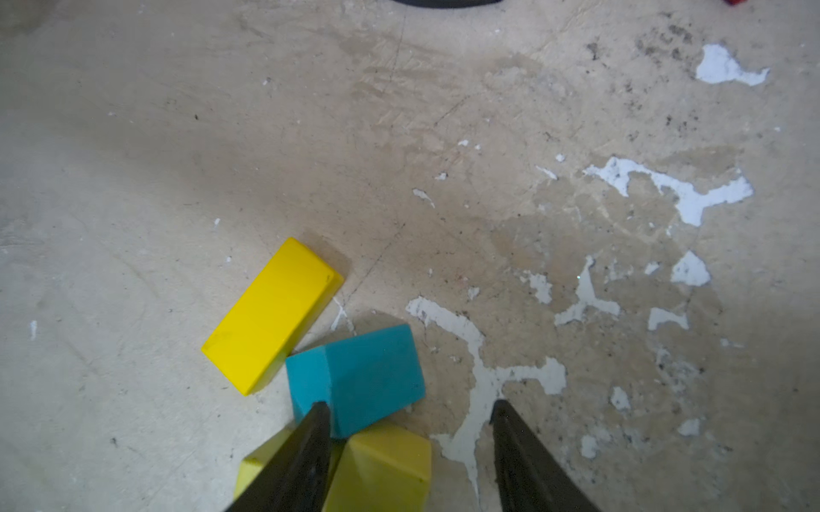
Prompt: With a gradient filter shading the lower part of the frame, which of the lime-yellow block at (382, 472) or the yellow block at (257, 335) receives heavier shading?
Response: the lime-yellow block

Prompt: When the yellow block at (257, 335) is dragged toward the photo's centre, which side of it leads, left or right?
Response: right

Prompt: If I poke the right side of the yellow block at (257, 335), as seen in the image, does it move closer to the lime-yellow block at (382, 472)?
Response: no

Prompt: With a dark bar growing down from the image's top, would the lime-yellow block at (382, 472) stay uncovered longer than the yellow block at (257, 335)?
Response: yes

